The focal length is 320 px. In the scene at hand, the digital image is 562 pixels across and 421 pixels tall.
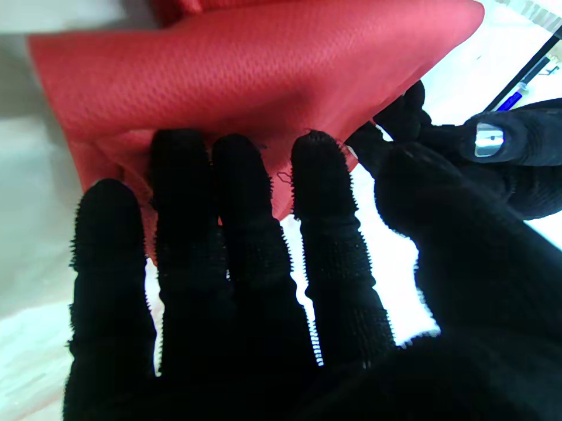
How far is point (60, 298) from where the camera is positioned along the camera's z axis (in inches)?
6.62

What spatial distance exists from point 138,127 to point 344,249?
69 mm

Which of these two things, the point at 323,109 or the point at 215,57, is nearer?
the point at 215,57

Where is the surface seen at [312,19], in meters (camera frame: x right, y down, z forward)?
(0.010, -0.059, 0.099)

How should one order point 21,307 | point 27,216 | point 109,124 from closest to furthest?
point 109,124
point 27,216
point 21,307

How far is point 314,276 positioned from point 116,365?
59mm

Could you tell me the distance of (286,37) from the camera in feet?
0.316

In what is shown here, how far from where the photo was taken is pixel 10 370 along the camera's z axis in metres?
0.186

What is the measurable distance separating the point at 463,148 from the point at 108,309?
0.160m

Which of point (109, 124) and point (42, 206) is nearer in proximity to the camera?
point (109, 124)

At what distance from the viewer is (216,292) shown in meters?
0.088

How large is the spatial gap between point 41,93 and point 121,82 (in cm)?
3.1

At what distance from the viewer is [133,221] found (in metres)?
0.091

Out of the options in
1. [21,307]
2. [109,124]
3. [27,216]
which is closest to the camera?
[109,124]

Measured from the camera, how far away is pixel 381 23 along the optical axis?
0.373 feet

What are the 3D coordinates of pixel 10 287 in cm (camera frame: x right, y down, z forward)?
(-12.0, 3.4, 13.6)

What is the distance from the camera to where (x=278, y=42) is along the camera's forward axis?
0.095 metres

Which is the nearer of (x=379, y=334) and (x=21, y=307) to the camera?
(x=379, y=334)

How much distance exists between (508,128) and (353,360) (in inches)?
4.91

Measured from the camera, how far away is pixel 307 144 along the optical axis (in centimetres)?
10.2

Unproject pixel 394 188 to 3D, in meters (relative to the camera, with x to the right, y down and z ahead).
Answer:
(0.028, -0.005, 0.080)

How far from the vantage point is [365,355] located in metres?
0.091

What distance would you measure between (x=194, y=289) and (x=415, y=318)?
2.465ft
